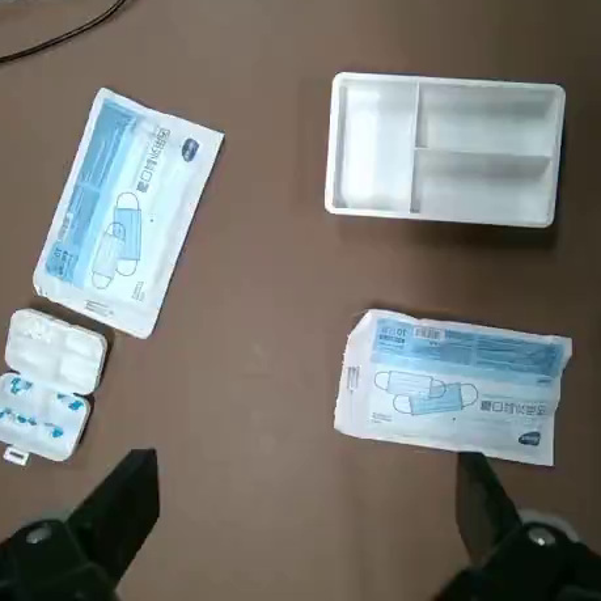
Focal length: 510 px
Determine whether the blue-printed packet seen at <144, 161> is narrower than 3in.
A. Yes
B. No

B

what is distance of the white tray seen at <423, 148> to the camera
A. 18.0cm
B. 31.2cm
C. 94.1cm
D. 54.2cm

D

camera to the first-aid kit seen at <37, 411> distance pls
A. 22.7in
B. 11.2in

A

